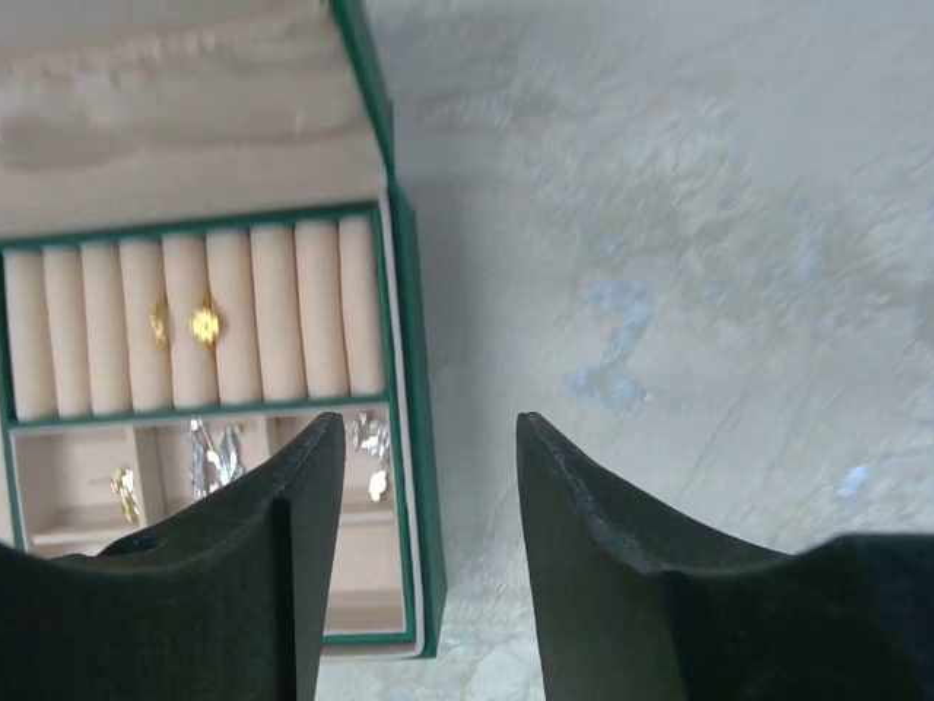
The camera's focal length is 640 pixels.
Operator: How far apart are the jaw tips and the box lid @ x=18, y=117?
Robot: 0.163 meters
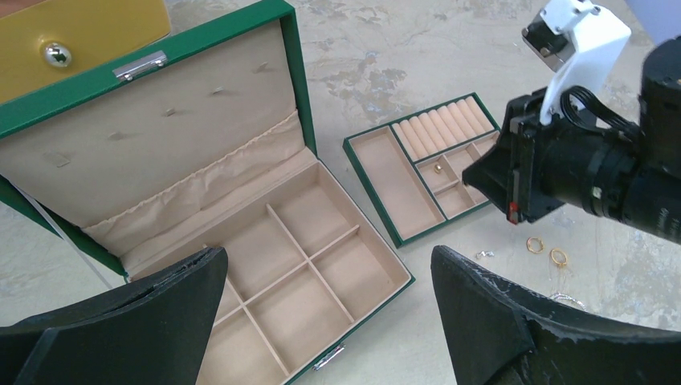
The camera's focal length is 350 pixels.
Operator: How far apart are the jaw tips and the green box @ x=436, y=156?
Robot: 0.344 meters
